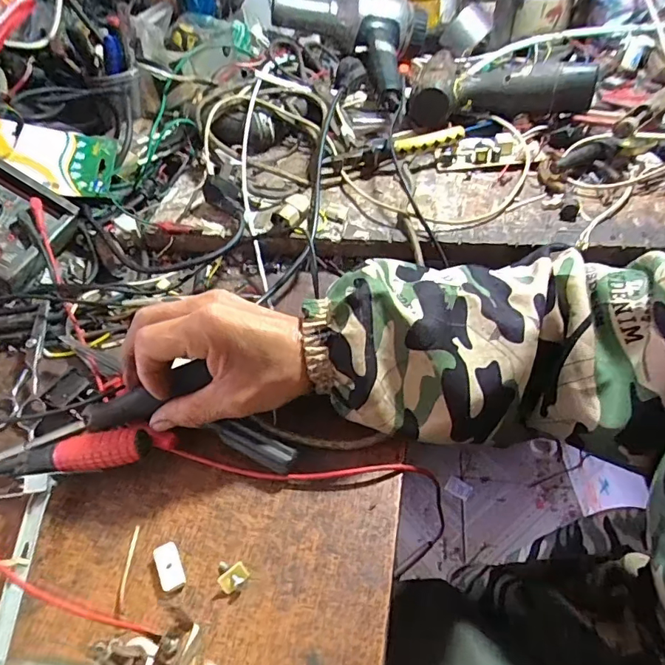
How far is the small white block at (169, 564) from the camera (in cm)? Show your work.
Edge pixels: (162, 544), (176, 591)
Actual span ≈ 2.9 cm
Span in the image = √((176 - 162)² + (591 - 544)²) = 49 px
Focal length ≈ 470 px
Distance from the camera = focal length × actual span / span in the image = 470 × 2.9 / 49 = 27.8 cm
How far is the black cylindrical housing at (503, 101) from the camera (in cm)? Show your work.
Edge pixels: (407, 105), (596, 85)
Actual span ≈ 21.8 cm
Span in the image = √((596 - 407)² + (105 - 85)²) = 190 px
Distance from the camera = focal length × actual span / span in the image = 470 × 21.8 / 190 = 53.9 cm
